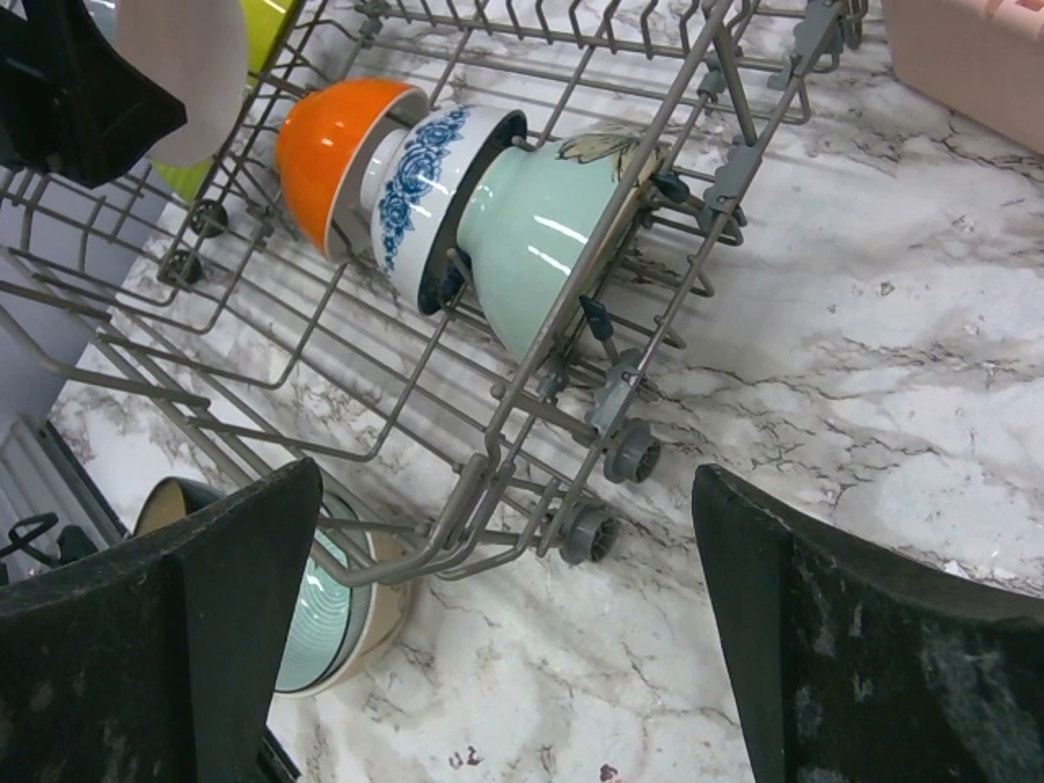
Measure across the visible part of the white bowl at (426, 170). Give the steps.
True size ≈ 9.1 cm
Edges: (390, 279), (466, 106)
Apparent size = √((466 - 390)² + (279 - 106)²) = 189 px
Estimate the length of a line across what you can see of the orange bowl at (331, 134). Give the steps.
True size ≈ 9.3 cm
Edges: (304, 230), (372, 78)
Apparent size = √((372 - 304)² + (230 - 78)²) = 167 px
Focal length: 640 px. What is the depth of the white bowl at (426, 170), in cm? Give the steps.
Distance = focal length × true size / apparent size = 640 × 9.1 / 189 = 30.8 cm
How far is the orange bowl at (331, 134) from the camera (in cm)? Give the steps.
Distance = focal length × true size / apparent size = 640 × 9.3 / 167 = 35.6 cm
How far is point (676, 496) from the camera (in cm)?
33.5
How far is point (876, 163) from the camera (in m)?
0.33
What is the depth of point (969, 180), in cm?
30.6
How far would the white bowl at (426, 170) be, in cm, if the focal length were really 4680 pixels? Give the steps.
Distance = focal length × true size / apparent size = 4680 × 9.1 / 189 = 225.3 cm
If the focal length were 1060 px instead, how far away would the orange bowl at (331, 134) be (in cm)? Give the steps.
Distance = focal length × true size / apparent size = 1060 × 9.3 / 167 = 59.0 cm
